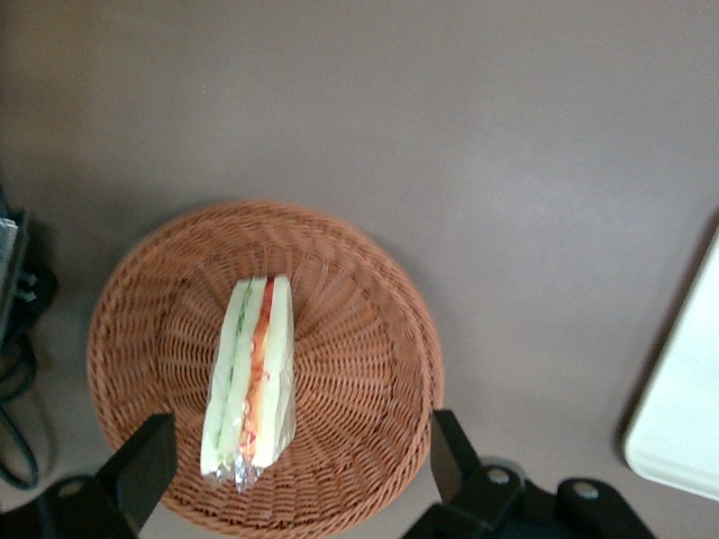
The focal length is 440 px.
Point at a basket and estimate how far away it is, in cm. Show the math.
Position in the image: (360, 336)
Opposite edges: (87, 370), (442, 370)
Span in the image = 442 - 87 = 355 px
Physical span ≈ 28.7 cm
Distance = focal length · physical span / span in the image = 440 · 28.7 / 355 = 35.6 cm
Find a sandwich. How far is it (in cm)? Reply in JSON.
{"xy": [251, 376], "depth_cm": 30.9}
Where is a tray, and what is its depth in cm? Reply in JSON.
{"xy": [685, 434], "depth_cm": 39.1}
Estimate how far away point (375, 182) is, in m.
0.369
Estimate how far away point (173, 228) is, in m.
0.331
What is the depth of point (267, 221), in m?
0.327
